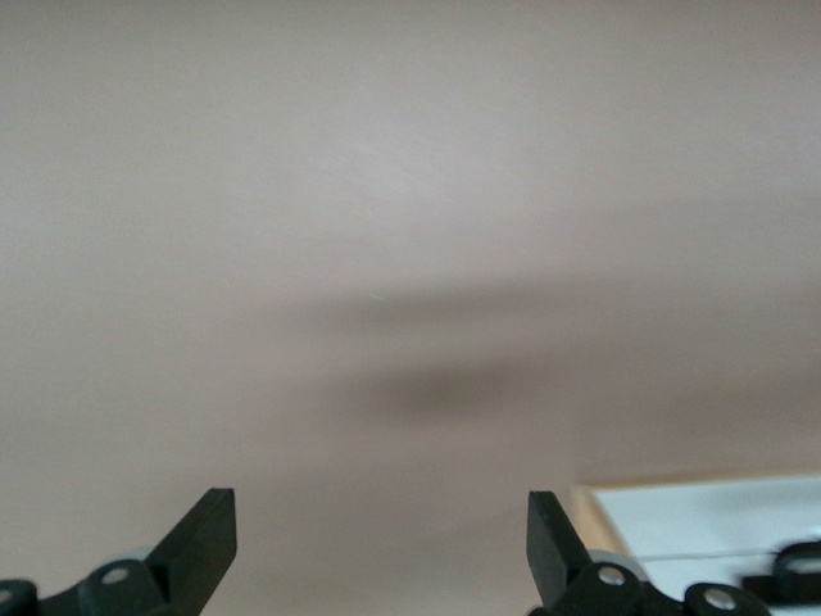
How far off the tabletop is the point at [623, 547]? It's 9.6 centimeters up.
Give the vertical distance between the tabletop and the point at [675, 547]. Its height is 10.2 centimeters.
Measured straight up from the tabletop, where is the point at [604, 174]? Its height is 0.0 centimeters.
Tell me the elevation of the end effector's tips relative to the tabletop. I'd estimate 30.0 centimeters.
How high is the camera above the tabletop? It's 45.0 centimeters up.
